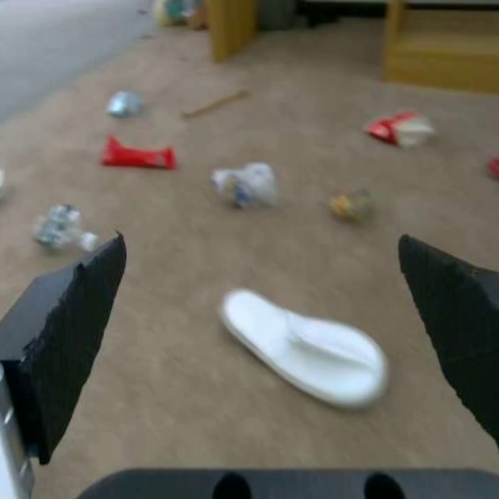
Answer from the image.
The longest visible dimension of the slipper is 256 millimeters.
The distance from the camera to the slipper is 499 millimeters.
